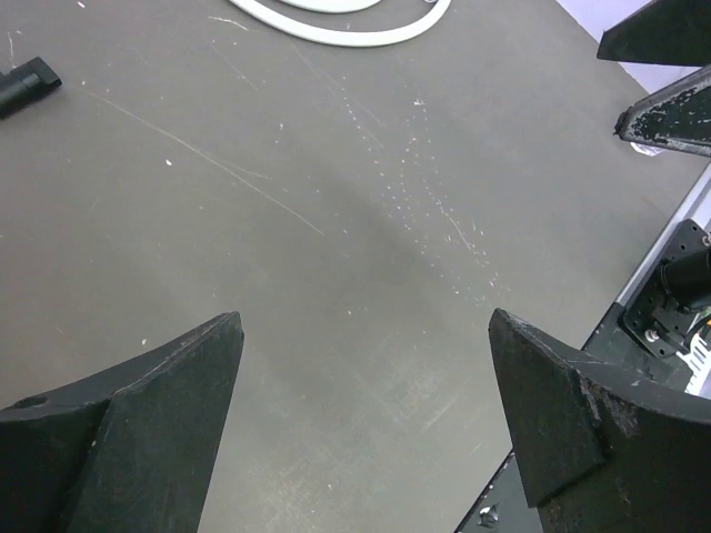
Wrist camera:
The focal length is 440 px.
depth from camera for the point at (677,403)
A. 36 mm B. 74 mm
B. 74 mm
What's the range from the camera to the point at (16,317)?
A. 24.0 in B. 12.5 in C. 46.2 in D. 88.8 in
B. 12.5 in
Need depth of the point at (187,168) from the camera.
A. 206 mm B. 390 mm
B. 390 mm
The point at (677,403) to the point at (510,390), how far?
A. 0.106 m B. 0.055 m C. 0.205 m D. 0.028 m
B. 0.055 m
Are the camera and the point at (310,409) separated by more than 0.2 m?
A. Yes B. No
A. Yes
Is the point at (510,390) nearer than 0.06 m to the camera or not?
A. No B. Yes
A. No
